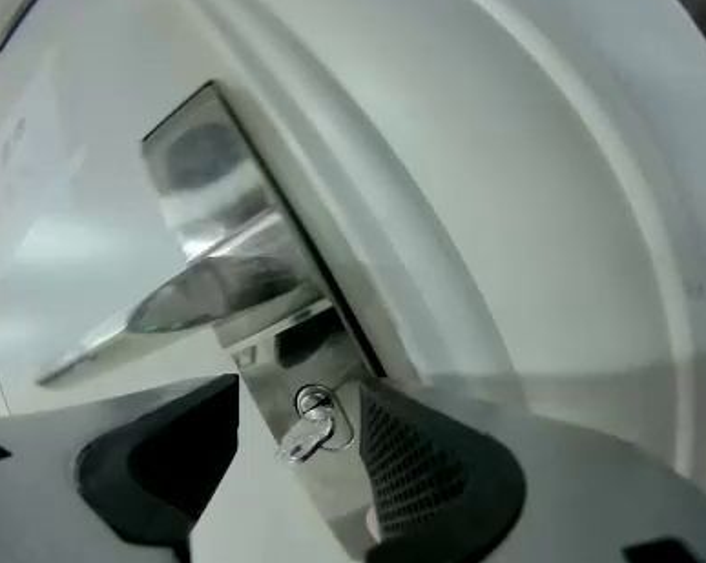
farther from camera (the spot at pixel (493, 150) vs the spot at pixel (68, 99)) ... The spot at pixel (68, 99)
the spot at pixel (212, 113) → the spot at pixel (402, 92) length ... 0.113 m
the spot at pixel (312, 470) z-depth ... 0.144 m
